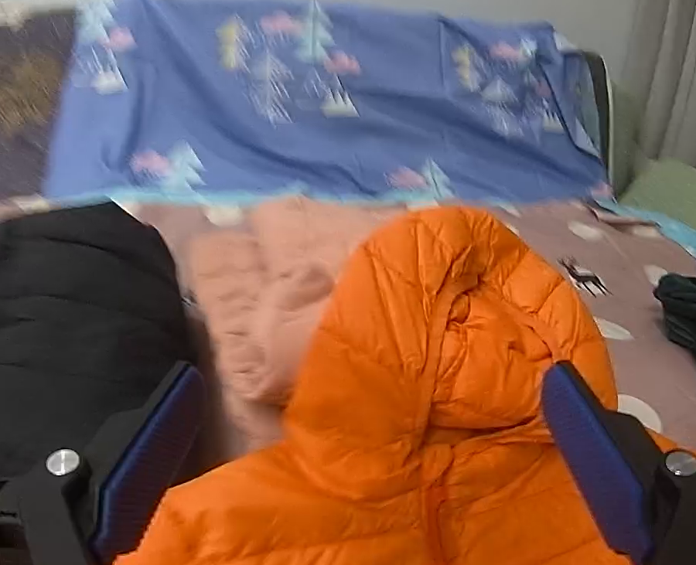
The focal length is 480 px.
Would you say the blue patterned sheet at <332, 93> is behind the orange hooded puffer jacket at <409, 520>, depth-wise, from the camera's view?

Yep

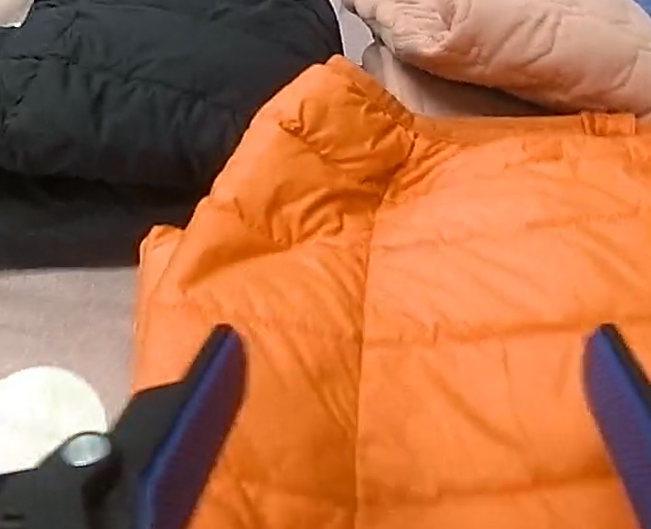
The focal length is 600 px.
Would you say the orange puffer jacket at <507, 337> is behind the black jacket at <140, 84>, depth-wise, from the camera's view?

Nope

